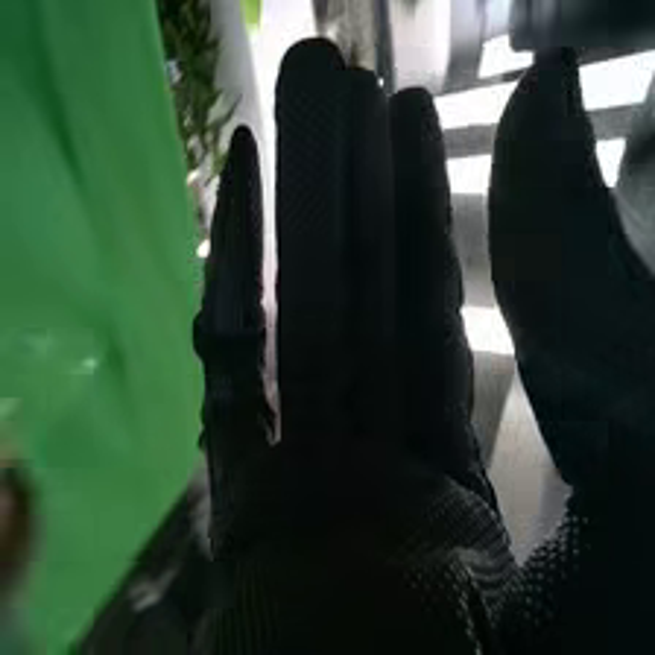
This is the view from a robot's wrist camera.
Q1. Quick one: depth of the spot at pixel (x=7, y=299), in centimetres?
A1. 91.9 centimetres

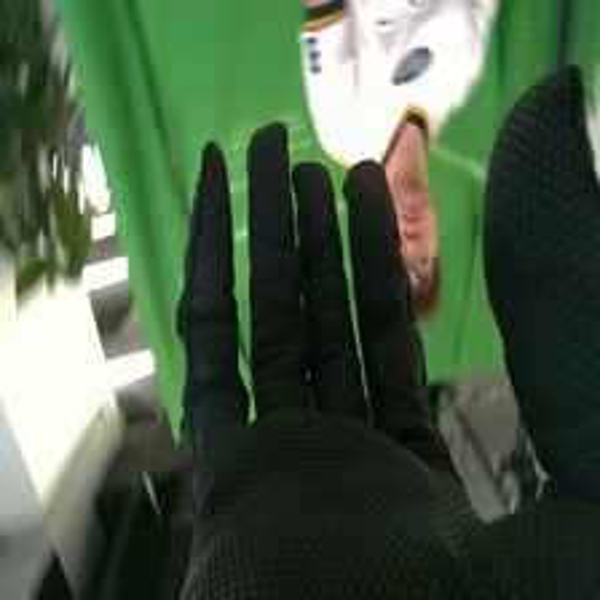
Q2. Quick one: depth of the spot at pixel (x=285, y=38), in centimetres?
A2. 92.5 centimetres

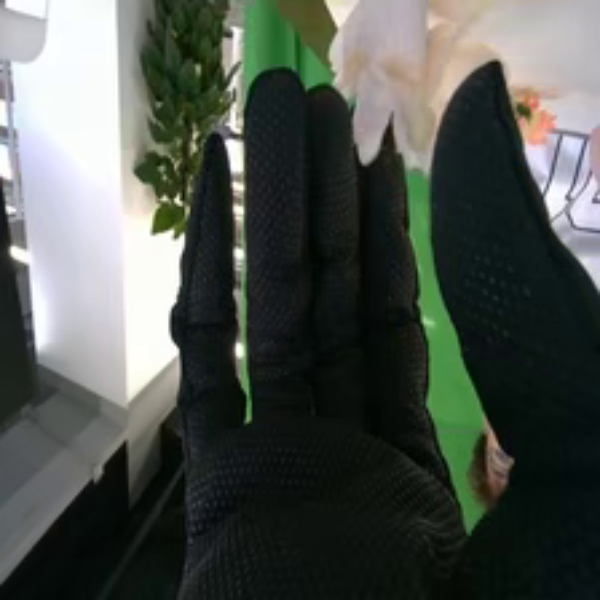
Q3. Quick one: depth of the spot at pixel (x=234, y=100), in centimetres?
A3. 278.8 centimetres

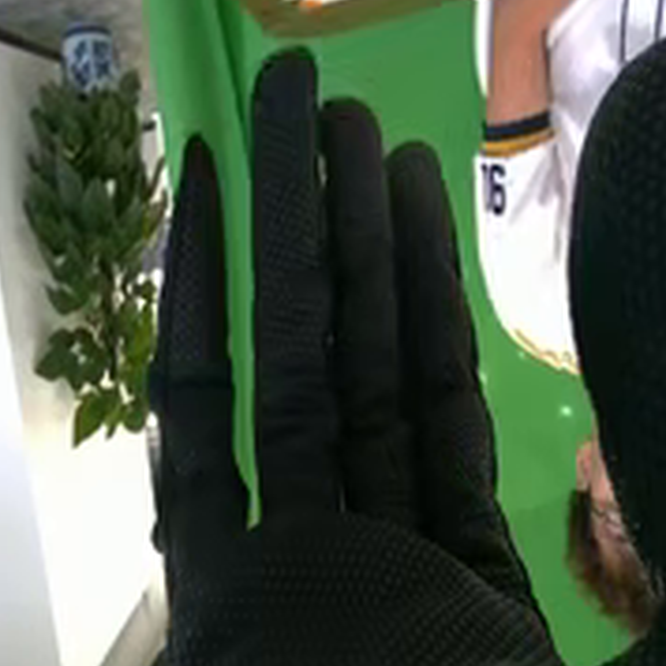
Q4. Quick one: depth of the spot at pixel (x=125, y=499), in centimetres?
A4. 309.9 centimetres

